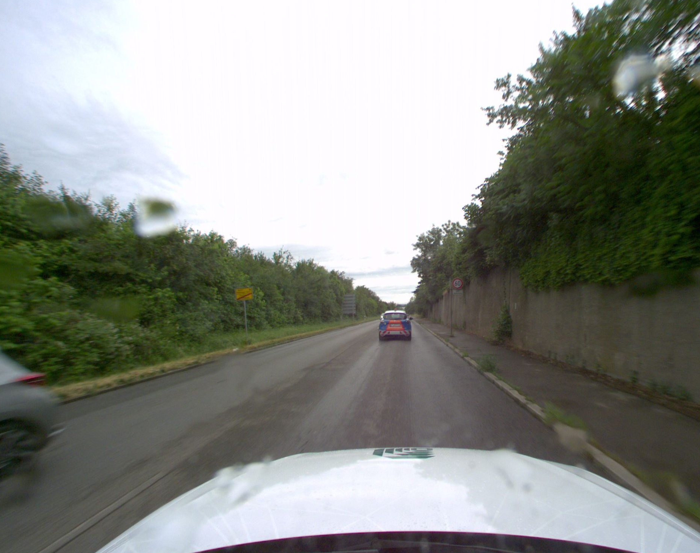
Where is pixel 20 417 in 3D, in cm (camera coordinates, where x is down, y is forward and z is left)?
(135, 385, 311)

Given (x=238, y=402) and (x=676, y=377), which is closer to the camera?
(x=676, y=377)

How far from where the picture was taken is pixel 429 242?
4582 centimetres

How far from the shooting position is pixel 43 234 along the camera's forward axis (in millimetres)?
18566

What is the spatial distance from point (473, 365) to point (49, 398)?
310 inches

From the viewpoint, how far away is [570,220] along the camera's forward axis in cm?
743

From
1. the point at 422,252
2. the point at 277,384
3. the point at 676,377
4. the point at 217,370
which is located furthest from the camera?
the point at 422,252

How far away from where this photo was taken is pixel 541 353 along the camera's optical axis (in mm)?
10082

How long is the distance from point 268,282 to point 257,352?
1612 centimetres

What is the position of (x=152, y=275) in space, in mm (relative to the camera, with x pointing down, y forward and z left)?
(59, 17131, 8351)

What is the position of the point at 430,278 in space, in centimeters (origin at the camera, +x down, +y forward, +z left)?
(38, 4519, -1027)

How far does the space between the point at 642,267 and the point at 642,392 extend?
202 centimetres

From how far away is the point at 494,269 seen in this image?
16616 millimetres

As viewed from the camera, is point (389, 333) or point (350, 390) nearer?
point (350, 390)

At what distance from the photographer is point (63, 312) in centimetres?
1077

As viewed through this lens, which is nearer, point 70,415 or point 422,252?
point 70,415

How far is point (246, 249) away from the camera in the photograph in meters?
36.2

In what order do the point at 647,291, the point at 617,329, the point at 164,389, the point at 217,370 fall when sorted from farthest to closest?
the point at 217,370 → the point at 164,389 → the point at 617,329 → the point at 647,291

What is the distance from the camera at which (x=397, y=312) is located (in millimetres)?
18221

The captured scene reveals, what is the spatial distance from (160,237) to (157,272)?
2.88 m

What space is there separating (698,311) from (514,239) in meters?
7.46

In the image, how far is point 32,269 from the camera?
11.0 meters

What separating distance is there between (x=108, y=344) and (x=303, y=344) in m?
8.97
